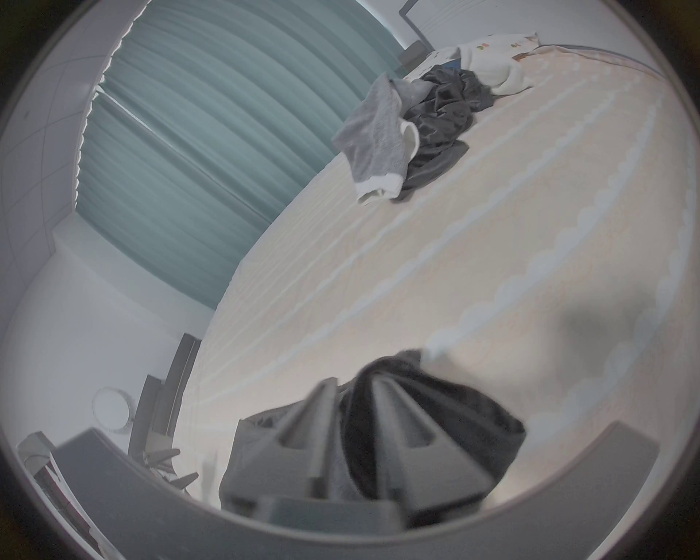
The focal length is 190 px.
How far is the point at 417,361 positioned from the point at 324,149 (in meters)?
1.53

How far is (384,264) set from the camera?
200mm

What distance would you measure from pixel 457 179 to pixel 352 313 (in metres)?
0.19

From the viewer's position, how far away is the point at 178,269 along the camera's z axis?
5.597 feet

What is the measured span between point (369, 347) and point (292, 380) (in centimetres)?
11.2

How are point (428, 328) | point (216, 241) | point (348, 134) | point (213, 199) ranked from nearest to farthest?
point (428, 328), point (348, 134), point (213, 199), point (216, 241)

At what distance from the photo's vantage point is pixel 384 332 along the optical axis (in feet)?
0.51

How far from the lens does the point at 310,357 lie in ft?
0.66

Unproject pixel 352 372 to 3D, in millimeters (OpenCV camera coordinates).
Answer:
(3, 80, 154)

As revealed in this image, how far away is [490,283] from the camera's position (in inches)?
4.42

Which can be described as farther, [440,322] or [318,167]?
[318,167]

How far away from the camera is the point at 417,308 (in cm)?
14.4

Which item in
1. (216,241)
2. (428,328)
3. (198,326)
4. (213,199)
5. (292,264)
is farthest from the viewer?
(198,326)

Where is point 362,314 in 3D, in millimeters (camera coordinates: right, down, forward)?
(13, 34, 183)

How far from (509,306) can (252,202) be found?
1.75m

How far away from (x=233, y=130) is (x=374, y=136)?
1.46 m

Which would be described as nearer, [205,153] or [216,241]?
[205,153]

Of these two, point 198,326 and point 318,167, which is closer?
point 318,167

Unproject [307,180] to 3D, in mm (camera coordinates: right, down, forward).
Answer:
(-335, -789, 1374)

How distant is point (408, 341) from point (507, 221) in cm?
12.5

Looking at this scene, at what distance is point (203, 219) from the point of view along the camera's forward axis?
143.0 centimetres

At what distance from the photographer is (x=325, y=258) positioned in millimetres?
309

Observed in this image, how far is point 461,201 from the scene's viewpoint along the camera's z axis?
16.6 cm
